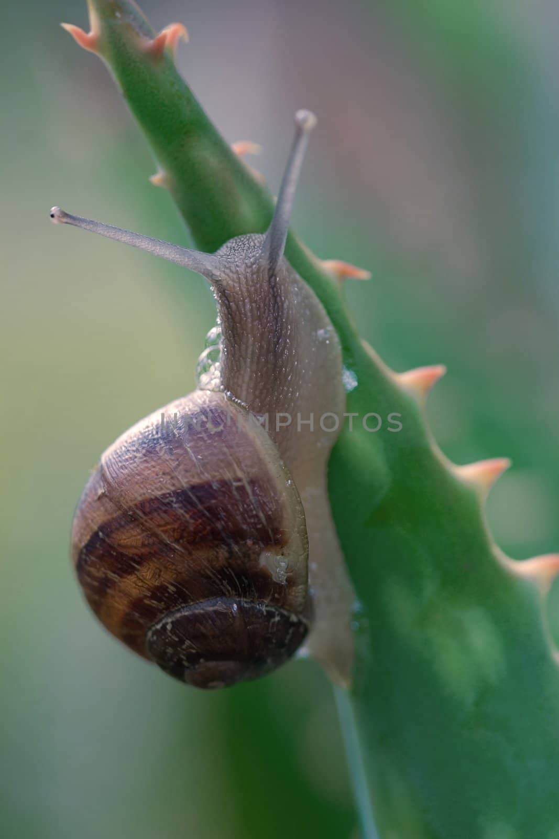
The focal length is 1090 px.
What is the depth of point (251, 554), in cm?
10.1
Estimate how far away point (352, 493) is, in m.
0.095
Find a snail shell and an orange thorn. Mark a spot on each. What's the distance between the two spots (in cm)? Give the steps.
Snail shell: at (195, 544), depth ~ 9.9 cm
Orange thorn: at (483, 472), depth ~ 9.3 cm
Difference in the image plane ~ 2.6 cm
Depth difference = 9.9 - 9.3 = 0.6 cm
Distance = sqrt(difference in the image plane**2 + depth difference**2) = sqrt(2.6**2 + 0.6**2) = 2.7 cm
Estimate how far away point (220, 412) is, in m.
0.104
